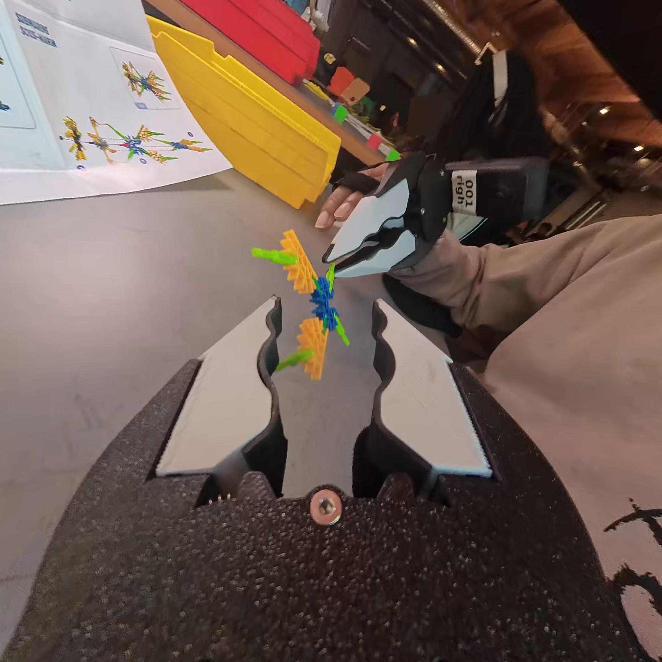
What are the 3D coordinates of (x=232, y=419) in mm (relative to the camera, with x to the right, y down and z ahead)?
(-26, 23, 73)

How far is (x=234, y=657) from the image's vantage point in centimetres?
3.7

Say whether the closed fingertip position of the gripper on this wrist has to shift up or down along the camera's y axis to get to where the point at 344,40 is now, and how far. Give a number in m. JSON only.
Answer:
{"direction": "up", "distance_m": 4.616}

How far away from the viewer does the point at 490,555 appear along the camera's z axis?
4.6cm

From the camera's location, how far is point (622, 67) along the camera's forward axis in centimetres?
298.2

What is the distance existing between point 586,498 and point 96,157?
1.707 ft

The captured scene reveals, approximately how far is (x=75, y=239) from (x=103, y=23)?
0.823 feet

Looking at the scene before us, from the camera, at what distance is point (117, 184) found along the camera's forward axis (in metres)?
0.272

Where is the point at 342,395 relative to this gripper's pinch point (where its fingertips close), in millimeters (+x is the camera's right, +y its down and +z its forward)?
(10, 72, 96)

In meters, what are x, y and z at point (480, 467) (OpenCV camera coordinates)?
(0.034, 0.031, 0.063)

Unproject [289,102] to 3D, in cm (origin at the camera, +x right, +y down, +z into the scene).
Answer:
(-8.0, -43.9, 53.4)

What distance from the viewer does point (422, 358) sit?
0.095m

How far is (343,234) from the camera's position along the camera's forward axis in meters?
0.213

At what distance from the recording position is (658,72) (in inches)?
112.13

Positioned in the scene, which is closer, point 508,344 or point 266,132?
point 508,344

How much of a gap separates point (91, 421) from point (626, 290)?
44.6cm

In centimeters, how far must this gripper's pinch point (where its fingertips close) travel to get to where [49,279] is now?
18.4

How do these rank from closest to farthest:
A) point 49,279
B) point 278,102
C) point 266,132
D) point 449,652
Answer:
1. point 449,652
2. point 49,279
3. point 266,132
4. point 278,102

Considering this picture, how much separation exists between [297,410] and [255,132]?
407mm

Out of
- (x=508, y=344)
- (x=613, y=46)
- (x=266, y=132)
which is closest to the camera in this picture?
(x=508, y=344)

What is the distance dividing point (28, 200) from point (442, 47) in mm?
6533

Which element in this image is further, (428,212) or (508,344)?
(508,344)

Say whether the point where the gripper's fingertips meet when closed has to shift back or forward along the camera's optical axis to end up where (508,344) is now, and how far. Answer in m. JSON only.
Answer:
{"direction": "forward", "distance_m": 0.204}

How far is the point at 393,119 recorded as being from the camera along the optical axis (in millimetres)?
4131

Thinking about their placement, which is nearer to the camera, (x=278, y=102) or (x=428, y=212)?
(x=428, y=212)

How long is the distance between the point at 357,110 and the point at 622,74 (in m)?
2.931

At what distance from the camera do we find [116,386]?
0.159 metres
